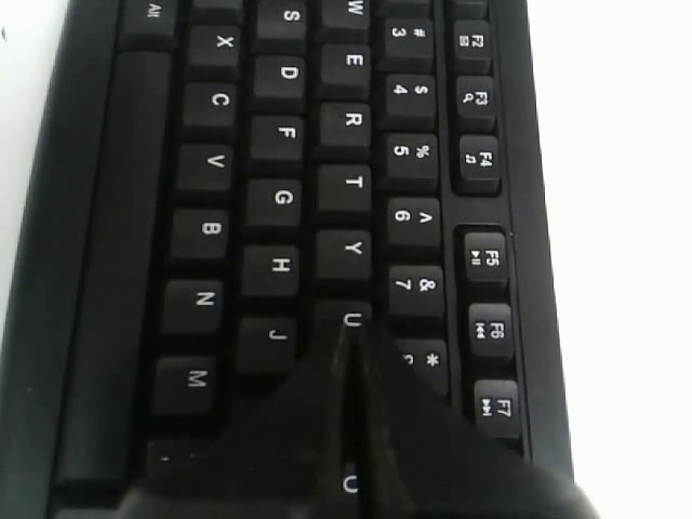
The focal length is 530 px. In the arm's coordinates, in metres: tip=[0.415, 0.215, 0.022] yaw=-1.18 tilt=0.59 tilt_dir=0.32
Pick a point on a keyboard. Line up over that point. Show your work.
Keyboard: at (261, 170)
Going straight down, the gripper lands at: (348, 384)
Gap right in the image ≈ -0.025 m
Gap up in the image ≈ 0.057 m
Image right, in the arm's axes = (cos(yaw), sin(yaw)) = (cos(-1.18), sin(-1.18)) = (0.381, -0.925)
Image up, in the arm's axes = (-sin(yaw), cos(yaw)) = (0.925, 0.381)
Move = gap right × image right + gap up × image up = -0.025 × (0.381, -0.925) + 0.057 × (0.925, 0.381) = (0.043, 0.045) m
Goal = tip + move = (0.415, 0.215) + (0.043, 0.045) = (0.458, 0.260) m
Length of the move = √(0.043² + 0.045²) = 0.062 m
Lined up to begin with (within 0.02 m)? 0.062 ≥ 0.02, so no
